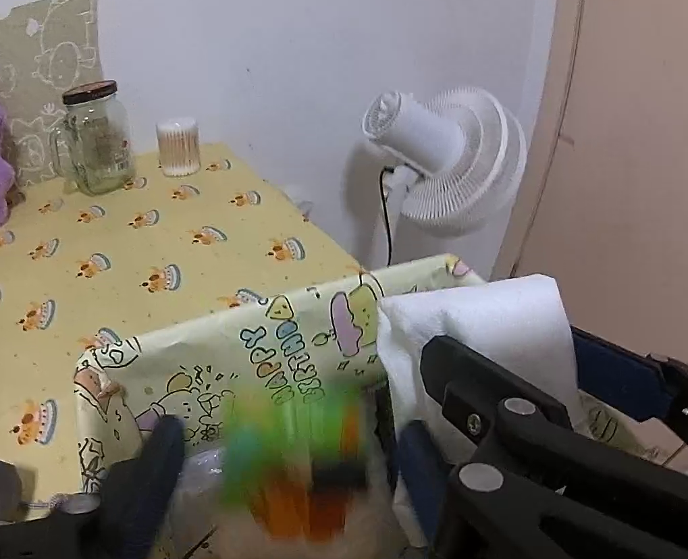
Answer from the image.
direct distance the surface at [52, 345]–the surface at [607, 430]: 0.355 metres
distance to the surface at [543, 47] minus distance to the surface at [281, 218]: 0.454 metres
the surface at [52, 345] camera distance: 0.256 metres
